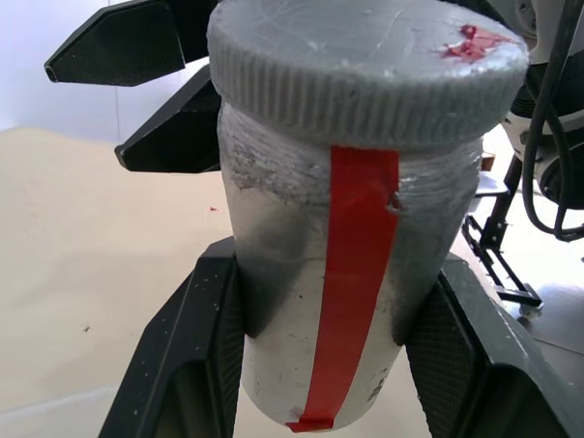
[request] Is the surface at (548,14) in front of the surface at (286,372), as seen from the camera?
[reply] no
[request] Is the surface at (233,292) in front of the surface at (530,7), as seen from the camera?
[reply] yes
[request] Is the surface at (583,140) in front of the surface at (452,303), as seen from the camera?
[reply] no
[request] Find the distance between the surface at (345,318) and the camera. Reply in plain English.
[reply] Looks like 6.8 centimetres.
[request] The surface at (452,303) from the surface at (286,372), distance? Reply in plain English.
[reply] ~3.8 centimetres
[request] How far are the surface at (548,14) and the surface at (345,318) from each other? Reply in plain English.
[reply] The distance is about 20.6 centimetres.
